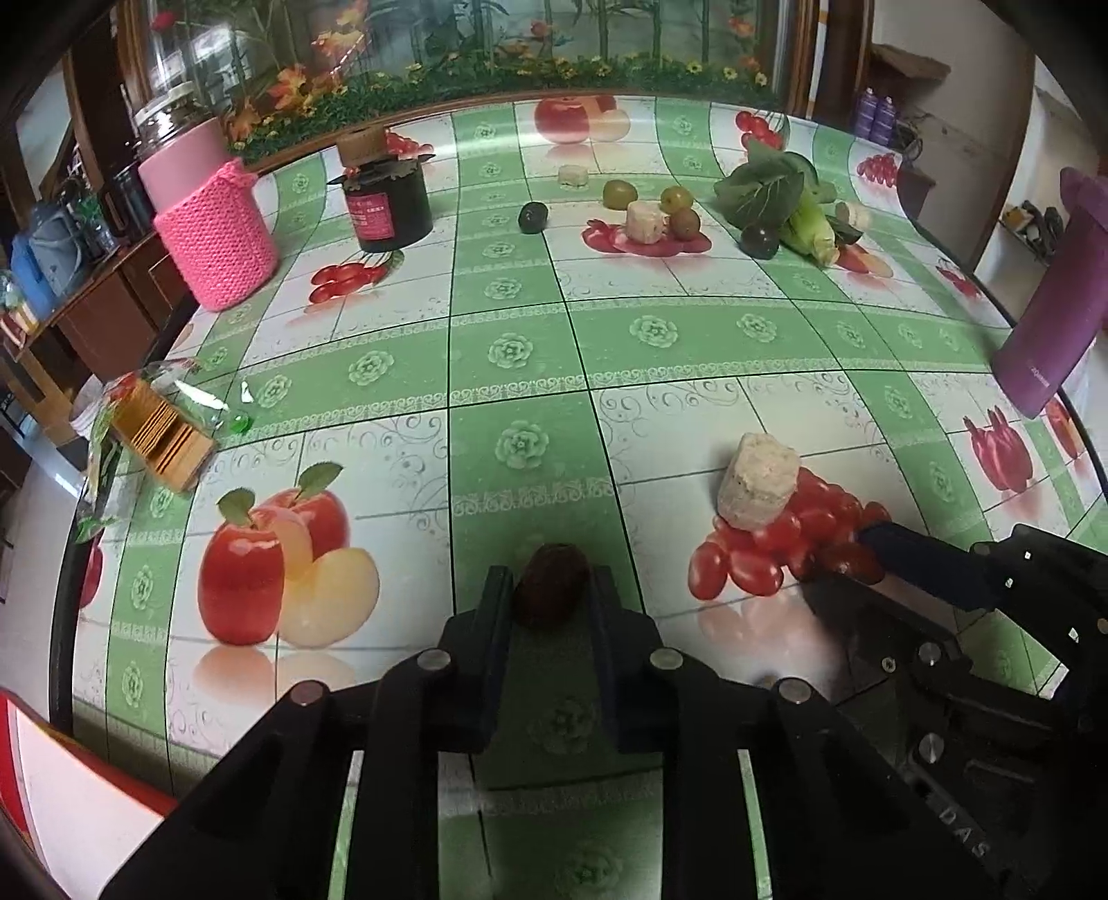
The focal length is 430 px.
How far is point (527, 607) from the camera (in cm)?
11.5
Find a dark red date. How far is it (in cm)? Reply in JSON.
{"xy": [550, 592], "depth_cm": 11.3}
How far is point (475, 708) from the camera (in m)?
0.066
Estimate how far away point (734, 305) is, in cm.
20.4
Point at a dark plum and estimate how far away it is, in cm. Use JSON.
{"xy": [534, 217], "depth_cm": 24.2}
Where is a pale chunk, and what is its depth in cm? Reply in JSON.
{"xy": [642, 220], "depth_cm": 22.8}
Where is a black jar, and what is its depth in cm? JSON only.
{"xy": [389, 203], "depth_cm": 22.3}
